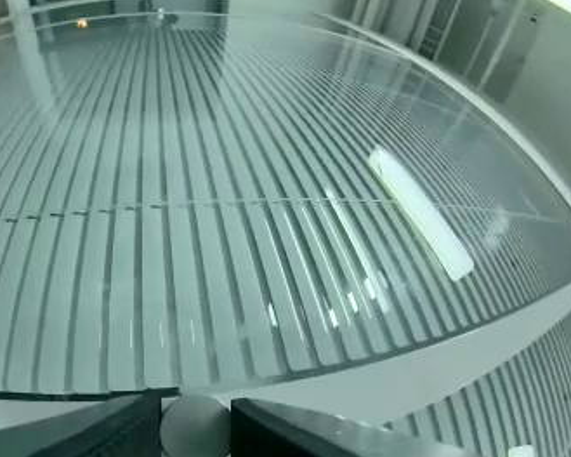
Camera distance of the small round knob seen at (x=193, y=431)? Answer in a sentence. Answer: The distance between the lens and the small round knob seen at (x=193, y=431) is 8.2 centimeters.
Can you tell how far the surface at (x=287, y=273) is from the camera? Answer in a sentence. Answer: The surface at (x=287, y=273) is at a depth of 20.0 centimeters.
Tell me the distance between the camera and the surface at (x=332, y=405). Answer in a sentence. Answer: The distance between the lens and the surface at (x=332, y=405) is 11.5 centimeters.
